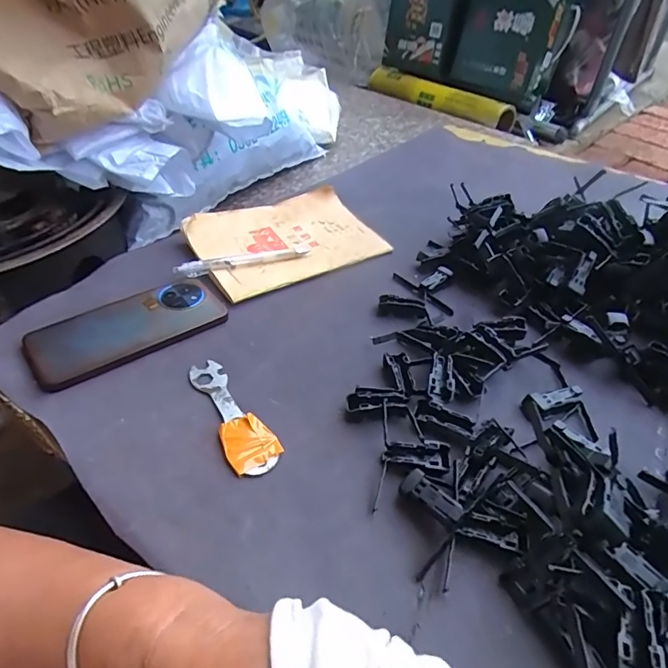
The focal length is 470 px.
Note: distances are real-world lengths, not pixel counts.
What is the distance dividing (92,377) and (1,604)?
186 mm

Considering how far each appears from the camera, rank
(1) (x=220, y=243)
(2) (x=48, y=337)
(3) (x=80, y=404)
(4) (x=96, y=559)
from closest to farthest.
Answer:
(4) (x=96, y=559) → (3) (x=80, y=404) → (2) (x=48, y=337) → (1) (x=220, y=243)

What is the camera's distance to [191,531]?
30.7cm

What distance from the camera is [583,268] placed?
471 mm

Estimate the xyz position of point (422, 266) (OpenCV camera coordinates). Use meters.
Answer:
(0.101, -0.077, 0.536)

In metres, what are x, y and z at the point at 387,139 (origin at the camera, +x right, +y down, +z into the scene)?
(0.114, -0.418, 1.017)

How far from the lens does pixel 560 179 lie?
795mm

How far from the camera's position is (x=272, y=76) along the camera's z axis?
36.23 inches

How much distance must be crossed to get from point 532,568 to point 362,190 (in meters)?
0.51

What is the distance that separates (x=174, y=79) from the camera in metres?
0.59

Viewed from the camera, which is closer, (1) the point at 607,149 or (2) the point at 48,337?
(2) the point at 48,337

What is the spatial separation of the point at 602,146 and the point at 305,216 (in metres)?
0.97

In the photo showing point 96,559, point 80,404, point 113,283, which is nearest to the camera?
point 96,559

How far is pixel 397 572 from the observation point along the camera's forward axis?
29.6 centimetres

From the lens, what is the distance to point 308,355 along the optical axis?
0.43 m

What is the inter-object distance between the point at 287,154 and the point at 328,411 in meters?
0.61

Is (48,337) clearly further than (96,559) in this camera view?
Yes

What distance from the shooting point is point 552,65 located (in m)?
1.13

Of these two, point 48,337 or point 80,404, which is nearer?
point 80,404

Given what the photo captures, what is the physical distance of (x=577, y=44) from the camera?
1.23m

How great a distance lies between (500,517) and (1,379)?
40.1 centimetres

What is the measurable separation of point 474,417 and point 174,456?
0.23m

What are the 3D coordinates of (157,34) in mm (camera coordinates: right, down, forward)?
(-186, -314, 495)
